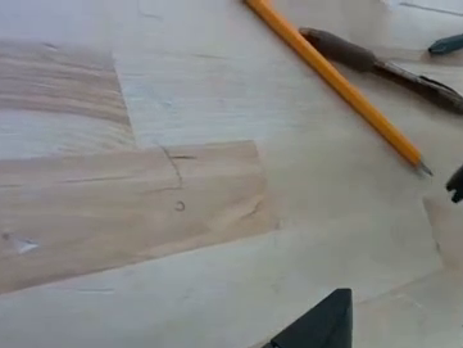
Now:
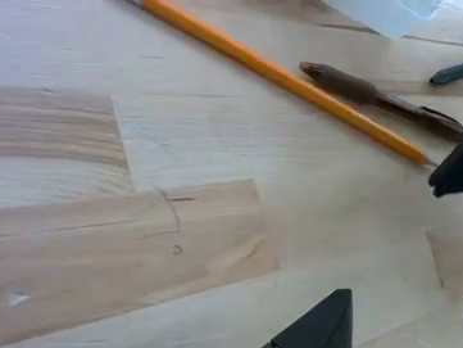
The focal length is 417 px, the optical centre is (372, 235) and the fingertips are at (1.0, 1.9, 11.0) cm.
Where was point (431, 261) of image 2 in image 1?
[428, 227]
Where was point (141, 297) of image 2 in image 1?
[146, 250]
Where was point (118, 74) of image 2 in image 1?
[119, 31]
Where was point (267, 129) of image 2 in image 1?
[267, 91]
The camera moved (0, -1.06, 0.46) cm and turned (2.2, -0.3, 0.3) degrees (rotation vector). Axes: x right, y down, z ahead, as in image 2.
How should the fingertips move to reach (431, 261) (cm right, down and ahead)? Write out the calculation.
Match in image 1: (428, 227)
Lens distortion: small
Without the rotation = (428, 227) rotated by (-2.2, 0.3, -0.3) degrees = (430, 243)
Parallax in y = 243 - 261 = -18 px
Pixels from centre = 243 - 235 = 8 px
Depth = (focal length * move down - pixels from centre * move ahead) / parallax = (417 * (-1.06) - 8 * 0.46) / (-18) = (-442.02 - 3.68) / (-18) = -445.7 / (-18) = 24.8 cm
Right of the camera = (x - centre x) * depth / focal length = (431 - 372) * 24.8 / 417 = 3.5 cm
Down from the camera = (y - centre y) * depth / focal length = (261 - 235) * 24.8 / 417 = 1.5 cm
From the fingertips = (right, down, depth) - fingertips = (3.5, 1.5, 24.8) - (1.0, 1.9, 11.0) = (2.5, -0.4, 13.8) cm
Between the fingers? no
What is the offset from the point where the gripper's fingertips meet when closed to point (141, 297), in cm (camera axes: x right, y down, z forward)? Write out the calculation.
Match in image 1: (146, 250)
Lens distortion: small
Without the rotation = (146, 250) rotated by (-2.2, 0.3, -0.3) degrees = (148, 267)
Parallax in y = 267 - 297 = -30 px
Pixels from centre = 267 - 235 = 32 px
Depth = (focal length * move down - pixels from centre * move ahead) / parallax = (417 * (-1.06) - 32 * 0.46) / (-30) = (-442.02 - 14.72) / (-30) = -456.74 / (-30) = 15.2 cm
Right of the camera = (x - centre x) * depth / focal length = (141 - 372) * 15.2 / 417 = -8.4 cm
Down from the camera = (y - centre y) * depth / focal length = (297 - 235) * 15.2 / 417 = 2.3 cm
From the fingertips = (right, down, depth) - fingertips = (-8.4, 2.3, 15.2) - (1.0, 1.9, 11.0) = (-9.4, 0.4, 4.2) cm
Between the fingers? no
